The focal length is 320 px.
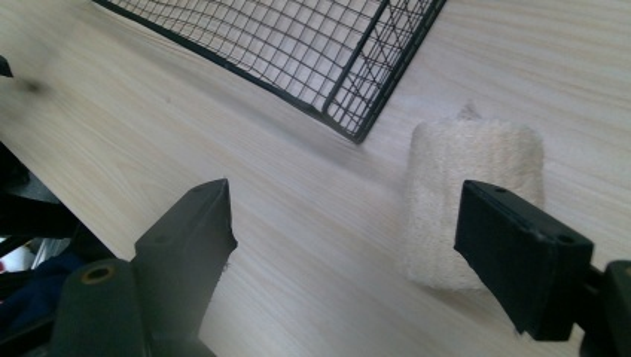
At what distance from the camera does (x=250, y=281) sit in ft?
0.793

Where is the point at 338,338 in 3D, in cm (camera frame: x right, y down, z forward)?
(1.6, 10.5, 21.3)

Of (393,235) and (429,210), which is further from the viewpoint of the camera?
(393,235)

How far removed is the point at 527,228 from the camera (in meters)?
0.070

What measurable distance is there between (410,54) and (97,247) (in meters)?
0.419

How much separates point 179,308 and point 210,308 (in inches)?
8.15

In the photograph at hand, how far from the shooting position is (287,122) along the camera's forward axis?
0.244 m

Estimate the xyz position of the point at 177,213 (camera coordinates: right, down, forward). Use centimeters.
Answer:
(-3.3, 0.8, 7.9)

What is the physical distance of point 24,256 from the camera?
1.366 metres

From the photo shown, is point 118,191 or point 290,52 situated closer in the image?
point 290,52

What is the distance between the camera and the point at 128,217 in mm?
297

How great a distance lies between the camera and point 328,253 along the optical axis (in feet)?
0.726

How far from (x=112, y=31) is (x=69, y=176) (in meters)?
0.158

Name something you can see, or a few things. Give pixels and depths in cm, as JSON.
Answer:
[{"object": "loofah sponge", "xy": [439, 203], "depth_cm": 14.7}]

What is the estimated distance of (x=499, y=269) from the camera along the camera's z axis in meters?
0.080

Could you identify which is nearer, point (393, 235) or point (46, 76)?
point (393, 235)

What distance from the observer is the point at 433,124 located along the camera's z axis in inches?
6.08

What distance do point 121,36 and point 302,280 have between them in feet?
1.009
